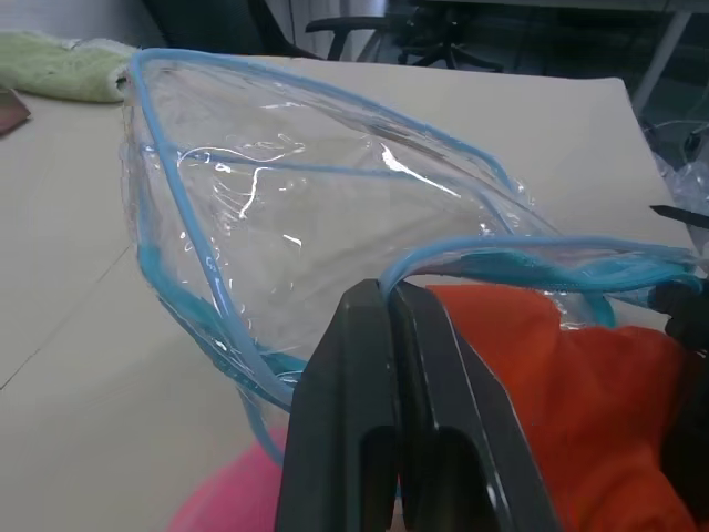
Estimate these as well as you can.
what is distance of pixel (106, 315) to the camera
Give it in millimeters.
304 mm.
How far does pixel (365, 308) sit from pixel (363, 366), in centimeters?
1.5 cm.
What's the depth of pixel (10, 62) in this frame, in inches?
22.6 in.
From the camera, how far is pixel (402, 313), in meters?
0.079 m.
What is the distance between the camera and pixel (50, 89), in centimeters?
56.7 cm.
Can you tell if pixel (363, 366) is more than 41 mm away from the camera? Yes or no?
Yes.
